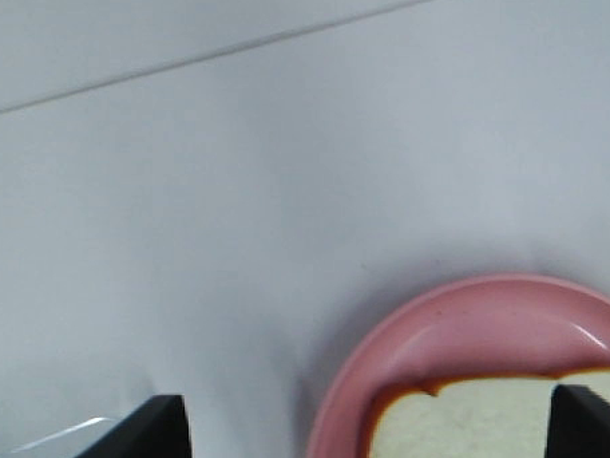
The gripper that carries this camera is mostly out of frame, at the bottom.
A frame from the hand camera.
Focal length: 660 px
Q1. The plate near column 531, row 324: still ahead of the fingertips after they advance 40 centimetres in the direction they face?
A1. No.

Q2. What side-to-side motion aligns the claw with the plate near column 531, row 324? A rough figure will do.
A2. Right by 9 centimetres.

